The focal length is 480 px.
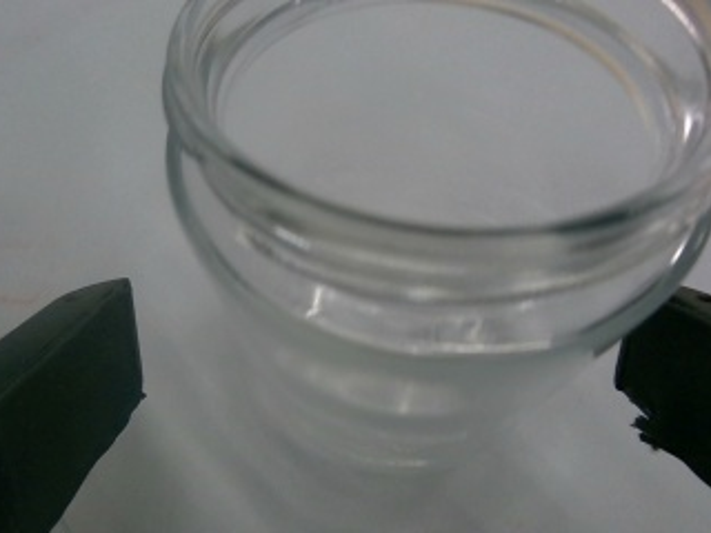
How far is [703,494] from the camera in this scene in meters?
0.128

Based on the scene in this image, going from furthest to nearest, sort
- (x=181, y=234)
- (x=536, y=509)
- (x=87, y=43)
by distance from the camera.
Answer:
(x=87, y=43) > (x=181, y=234) > (x=536, y=509)

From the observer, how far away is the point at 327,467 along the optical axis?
0.428 ft

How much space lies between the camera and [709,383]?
0.075m

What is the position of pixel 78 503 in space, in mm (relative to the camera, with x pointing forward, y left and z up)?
(125, 74, -64)

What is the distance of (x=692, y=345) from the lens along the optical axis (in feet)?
0.252

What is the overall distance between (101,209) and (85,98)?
2.75 inches

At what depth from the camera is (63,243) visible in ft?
0.559

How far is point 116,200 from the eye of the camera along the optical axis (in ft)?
0.594

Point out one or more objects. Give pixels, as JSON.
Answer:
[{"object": "jar", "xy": [441, 267]}]

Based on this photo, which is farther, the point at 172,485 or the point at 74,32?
the point at 74,32

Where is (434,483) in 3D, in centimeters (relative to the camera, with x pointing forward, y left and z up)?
(12.9, -2.1, -5.8)

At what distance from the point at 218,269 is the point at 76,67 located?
0.471 feet

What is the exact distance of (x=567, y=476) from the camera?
0.426 feet

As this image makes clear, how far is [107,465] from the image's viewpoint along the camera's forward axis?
0.130 metres

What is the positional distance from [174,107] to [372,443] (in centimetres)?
16.5

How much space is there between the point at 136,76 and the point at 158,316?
0.431 feet

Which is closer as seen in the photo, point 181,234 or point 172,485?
point 172,485
